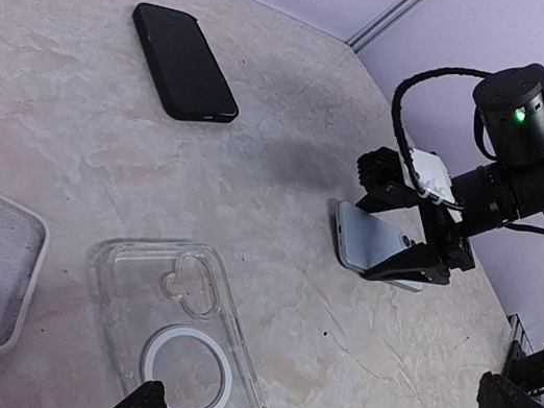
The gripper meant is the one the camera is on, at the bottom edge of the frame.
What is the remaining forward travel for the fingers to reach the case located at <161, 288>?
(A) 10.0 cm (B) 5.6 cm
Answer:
(A) 10.0 cm
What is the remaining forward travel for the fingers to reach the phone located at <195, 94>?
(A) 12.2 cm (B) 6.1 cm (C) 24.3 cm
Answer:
(C) 24.3 cm
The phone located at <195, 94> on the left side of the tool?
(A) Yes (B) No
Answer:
(A) Yes
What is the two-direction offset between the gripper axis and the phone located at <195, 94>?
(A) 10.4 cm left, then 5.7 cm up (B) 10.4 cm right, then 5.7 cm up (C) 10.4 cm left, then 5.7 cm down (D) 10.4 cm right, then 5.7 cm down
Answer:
(A) 10.4 cm left, then 5.7 cm up
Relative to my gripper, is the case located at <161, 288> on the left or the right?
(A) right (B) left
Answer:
(B) left
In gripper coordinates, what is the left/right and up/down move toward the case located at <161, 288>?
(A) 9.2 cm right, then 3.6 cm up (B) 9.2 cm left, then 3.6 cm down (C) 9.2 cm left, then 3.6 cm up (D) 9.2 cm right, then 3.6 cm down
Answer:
(B) 9.2 cm left, then 3.6 cm down
